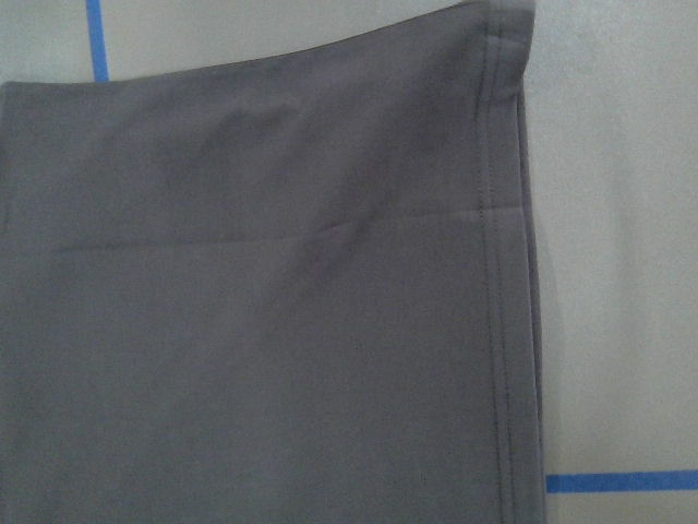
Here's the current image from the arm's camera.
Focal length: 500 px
From where the picture was taken, pixel x=361, y=33 is about 0.274 m away.
From where the picture was taken, pixel x=8, y=49 is about 0.327 m away.
From where the picture was taken, pixel x=671, y=243 is about 0.243 m away.
From where the picture was taken, pixel x=648, y=154 is about 0.245 m away.
From where the picture was taken, pixel x=370, y=161 is about 0.275 m away.
From where the picture was taken, pixel x=292, y=297 is about 0.287 m away.
The estimated depth of pixel x=508, y=224 from the camera is 0.260 m.
